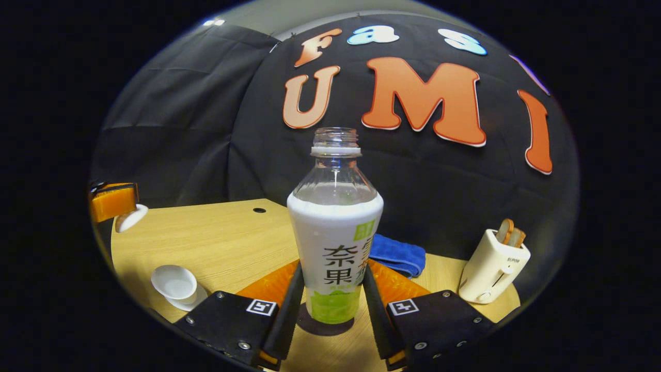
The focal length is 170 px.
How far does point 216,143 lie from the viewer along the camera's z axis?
2.279 feet

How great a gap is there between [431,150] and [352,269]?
39.9cm

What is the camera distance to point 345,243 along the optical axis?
81mm

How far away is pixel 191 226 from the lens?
1.153ft

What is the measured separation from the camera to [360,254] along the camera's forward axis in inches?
3.53

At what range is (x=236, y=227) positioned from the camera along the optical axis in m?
0.423

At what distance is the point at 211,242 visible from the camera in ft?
1.035

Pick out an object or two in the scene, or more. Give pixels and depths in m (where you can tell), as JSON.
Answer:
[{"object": "coaster", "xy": [310, 326]}, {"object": "cup", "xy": [174, 282]}, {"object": "upright bottle", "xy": [334, 242], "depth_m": 0.080}]

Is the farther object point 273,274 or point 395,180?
point 395,180

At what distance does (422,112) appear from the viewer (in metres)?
0.343

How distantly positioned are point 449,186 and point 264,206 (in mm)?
642

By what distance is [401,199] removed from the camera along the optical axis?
1.387 ft

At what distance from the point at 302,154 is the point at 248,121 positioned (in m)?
0.429

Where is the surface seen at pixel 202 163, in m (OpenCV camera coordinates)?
(-0.683, -0.165, 0.678)

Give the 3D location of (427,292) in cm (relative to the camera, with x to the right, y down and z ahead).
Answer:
(6.2, 7.4, 7.3)

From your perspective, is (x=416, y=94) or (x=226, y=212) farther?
(x=226, y=212)

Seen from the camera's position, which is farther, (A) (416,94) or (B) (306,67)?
(B) (306,67)

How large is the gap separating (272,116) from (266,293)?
2.374 feet
